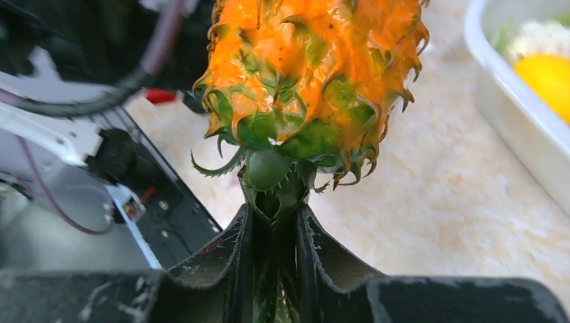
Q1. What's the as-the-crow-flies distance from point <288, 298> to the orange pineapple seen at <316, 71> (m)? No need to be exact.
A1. 0.09

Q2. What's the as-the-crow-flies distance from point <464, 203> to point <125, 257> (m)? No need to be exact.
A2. 0.56

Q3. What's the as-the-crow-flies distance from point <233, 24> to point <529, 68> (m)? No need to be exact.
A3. 0.32

